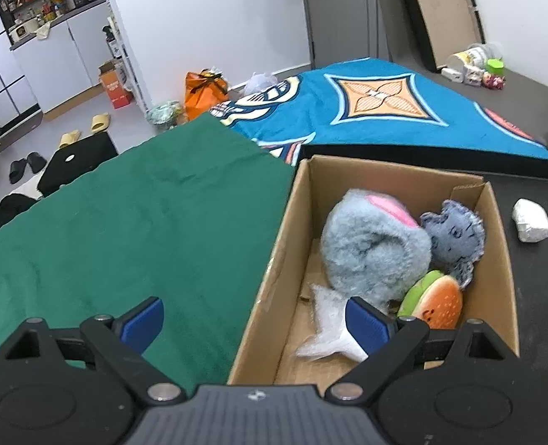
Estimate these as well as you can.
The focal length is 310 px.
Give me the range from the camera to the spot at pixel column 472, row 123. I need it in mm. 417 mm
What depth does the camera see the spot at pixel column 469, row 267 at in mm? 201 mm
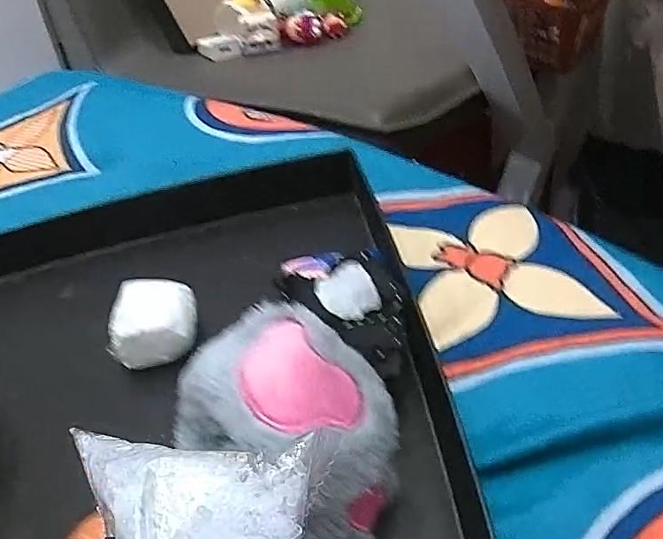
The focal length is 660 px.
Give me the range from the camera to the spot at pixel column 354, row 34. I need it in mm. 761 mm
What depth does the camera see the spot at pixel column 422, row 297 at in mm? 346 mm
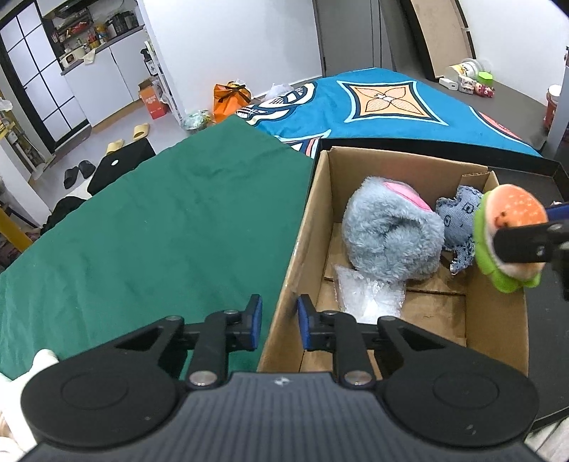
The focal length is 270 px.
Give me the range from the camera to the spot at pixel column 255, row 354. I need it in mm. 222 mm
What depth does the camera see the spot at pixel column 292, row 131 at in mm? 423 mm
